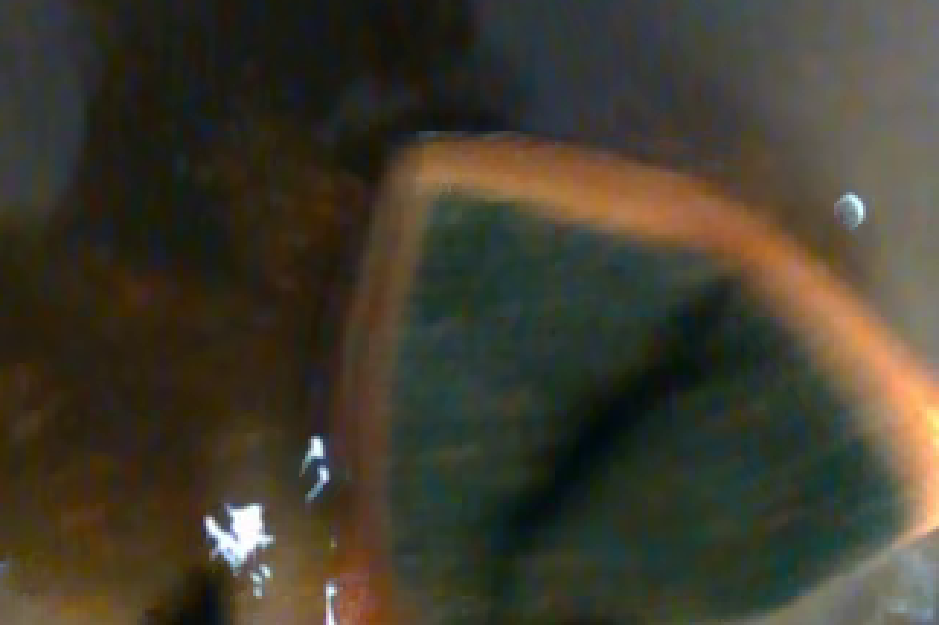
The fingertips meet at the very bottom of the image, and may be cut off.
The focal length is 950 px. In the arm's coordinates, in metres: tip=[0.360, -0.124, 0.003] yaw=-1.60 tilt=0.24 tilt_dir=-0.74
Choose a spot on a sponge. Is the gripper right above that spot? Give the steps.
Sponge: at (661, 428)
Where the gripper would land: (366, 617)
Gap right in the picture ≈ 0.026 m
Gap up in the picture ≈ 0.022 m
Picture right, in the arm's axes = (cos(yaw), sin(yaw)) = (cos(-1.60), sin(-1.60)) = (-0.029, -1.000)
Picture up, in the arm's axes = (-sin(yaw), cos(yaw)) = (1.000, -0.029)
Move = gap right × picture right + gap up × picture up = 0.026 × (-0.029, -1.000) + 0.022 × (1.000, -0.029) = (0.021, -0.027) m
New position = tip + move = (0.360, -0.124) + (0.021, -0.027) = (0.381, -0.151) m
Length of the move = √(0.021² + (-0.027)²) = 0.034 m
Lined up (within 0.02 m)? 0.034 ≥ 0.02, so no
